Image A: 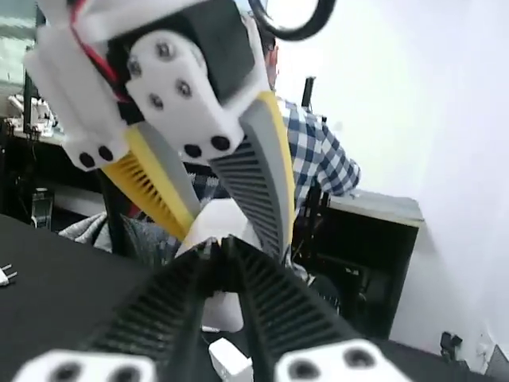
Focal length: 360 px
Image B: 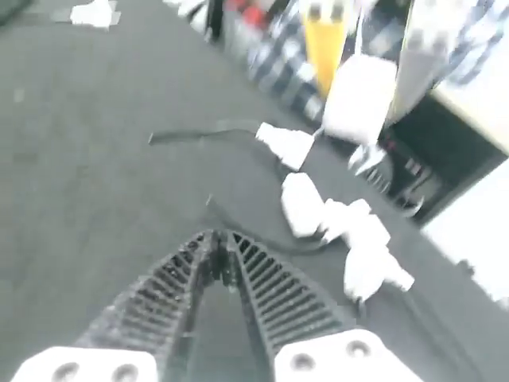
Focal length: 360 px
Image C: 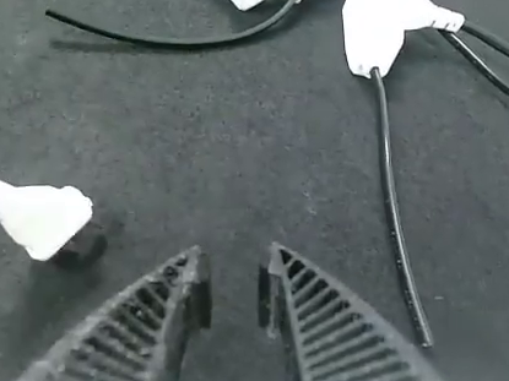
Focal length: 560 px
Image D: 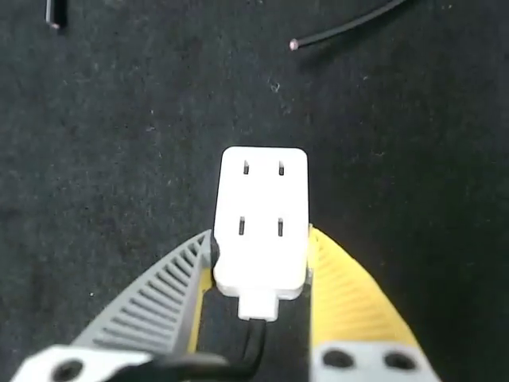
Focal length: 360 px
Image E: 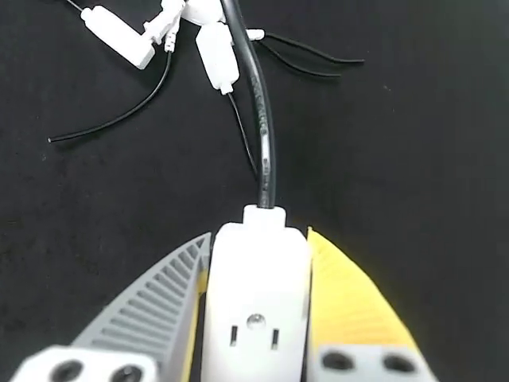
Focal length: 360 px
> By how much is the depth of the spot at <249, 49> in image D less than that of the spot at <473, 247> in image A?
1155 millimeters.
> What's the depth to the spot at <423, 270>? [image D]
Approx. 203 millimeters.
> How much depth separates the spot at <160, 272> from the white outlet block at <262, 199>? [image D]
Approx. 33 millimeters.
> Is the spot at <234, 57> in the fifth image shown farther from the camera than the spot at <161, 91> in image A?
Yes.
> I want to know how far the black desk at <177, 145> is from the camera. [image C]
Approx. 218 millimeters.
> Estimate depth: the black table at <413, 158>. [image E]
Approx. 423 millimeters.
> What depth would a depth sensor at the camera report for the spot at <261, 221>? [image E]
Approx. 121 millimeters.
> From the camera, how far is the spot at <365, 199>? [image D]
Approx. 204 millimeters.
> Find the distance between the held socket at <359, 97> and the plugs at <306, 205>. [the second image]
Approx. 136 millimeters.
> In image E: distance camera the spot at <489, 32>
Approx. 495 millimeters.
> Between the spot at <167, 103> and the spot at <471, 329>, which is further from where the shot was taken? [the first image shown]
The spot at <471, 329>.
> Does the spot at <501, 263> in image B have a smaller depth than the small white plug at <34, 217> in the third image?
No.
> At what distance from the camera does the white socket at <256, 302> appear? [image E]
Approx. 109 millimeters.
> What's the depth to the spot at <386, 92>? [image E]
Approx. 416 millimeters.
